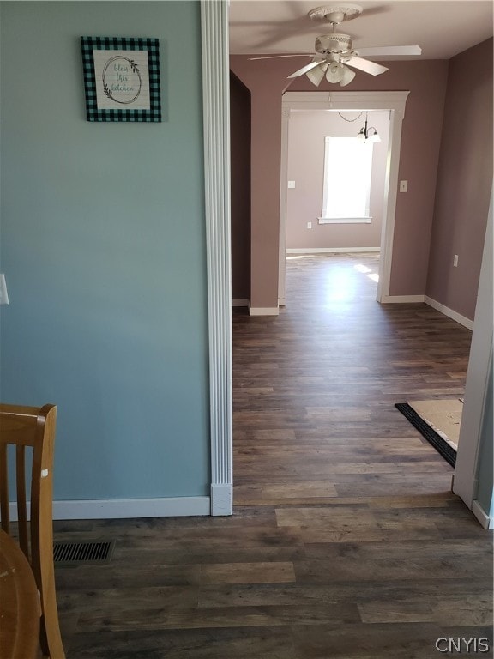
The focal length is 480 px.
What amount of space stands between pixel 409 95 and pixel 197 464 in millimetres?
4669

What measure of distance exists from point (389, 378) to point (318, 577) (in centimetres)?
206

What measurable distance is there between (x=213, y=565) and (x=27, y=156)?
1.65 meters

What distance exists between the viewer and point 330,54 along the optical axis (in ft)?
11.9

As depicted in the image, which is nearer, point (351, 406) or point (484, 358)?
point (484, 358)

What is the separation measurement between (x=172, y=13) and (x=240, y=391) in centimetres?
234

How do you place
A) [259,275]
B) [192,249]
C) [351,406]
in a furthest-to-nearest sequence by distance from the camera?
[259,275], [351,406], [192,249]

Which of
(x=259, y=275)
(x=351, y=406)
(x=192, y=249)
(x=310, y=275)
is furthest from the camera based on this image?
(x=310, y=275)

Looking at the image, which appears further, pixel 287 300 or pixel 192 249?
pixel 287 300

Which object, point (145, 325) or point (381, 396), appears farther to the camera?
point (381, 396)

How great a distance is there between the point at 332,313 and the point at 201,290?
3.65 metres

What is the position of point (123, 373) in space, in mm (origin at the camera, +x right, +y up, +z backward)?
(-499, -179, -1967)

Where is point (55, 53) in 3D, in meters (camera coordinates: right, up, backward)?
(-0.65, 0.93, -1.64)

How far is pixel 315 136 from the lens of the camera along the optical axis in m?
8.63

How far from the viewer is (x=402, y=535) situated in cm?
202

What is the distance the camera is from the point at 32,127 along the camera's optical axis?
1695 mm

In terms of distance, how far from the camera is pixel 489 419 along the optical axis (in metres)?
2.02

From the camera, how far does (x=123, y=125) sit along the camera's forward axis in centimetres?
171

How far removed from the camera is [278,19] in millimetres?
3533

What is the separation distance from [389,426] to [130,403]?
1.65 metres

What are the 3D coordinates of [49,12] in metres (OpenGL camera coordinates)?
(-0.65, 1.05, -1.61)

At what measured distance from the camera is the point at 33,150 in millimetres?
1714

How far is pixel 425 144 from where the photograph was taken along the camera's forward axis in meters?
5.23
